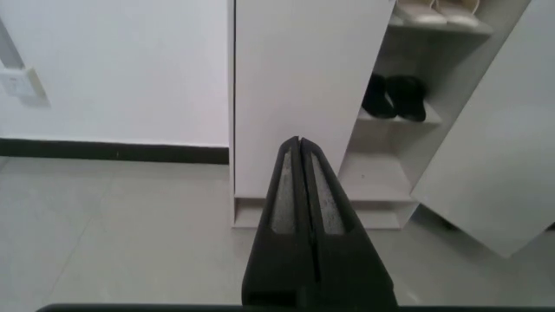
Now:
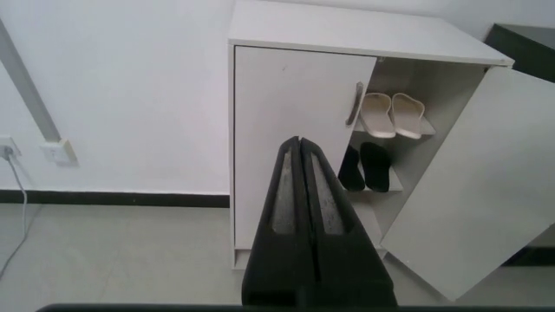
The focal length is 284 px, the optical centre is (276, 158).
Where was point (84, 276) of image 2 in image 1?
[50, 234]
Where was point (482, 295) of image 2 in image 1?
[531, 263]
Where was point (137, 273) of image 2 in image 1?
[116, 231]
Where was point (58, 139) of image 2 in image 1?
[20, 66]
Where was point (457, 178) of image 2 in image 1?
[527, 82]
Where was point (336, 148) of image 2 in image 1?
[372, 30]
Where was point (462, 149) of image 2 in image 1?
[540, 35]
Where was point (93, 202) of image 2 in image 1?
[68, 155]
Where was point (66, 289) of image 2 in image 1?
[26, 248]
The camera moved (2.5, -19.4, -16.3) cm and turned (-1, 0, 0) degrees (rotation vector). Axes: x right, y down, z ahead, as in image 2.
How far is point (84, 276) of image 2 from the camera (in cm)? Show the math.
Same point in image 1: (50, 234)
Lens distortion: small
Corrected for the turn = (50, 234) rotated by (1, 0, 0) degrees = (51, 229)
Disparity in y = 229 − 276 = -47 px
Pixels from centre = 229 − 158 = 71 px
Depth = (focal length × move down − pixels from centre × move ahead) ÷ disparity = (284 × (-19.4) − 71 × (-16.3)) ÷ (-47) = (-5509.6 − (-1157.3)) ÷ (-47) = -4352.3 ÷ (-47) = 92.6 cm
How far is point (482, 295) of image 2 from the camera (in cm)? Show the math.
Same point in image 1: (531, 263)
Lens distortion: small
Corrected for the turn = (531, 263) rotated by (1, 0, 0) degrees = (529, 257)
Disparity in x = 529 − 482 = 47 px
Pixels from centre = 529 − 276 = 253 px
Depth = (focal length × move right − pixels from centre × move ahead) ÷ disparity = (284 × 2.5 − 253 × (-16.3)) ÷ 47 = (710 − (-4123.9)) ÷ 47 = 4833.9 ÷ 47 = 102.8 cm
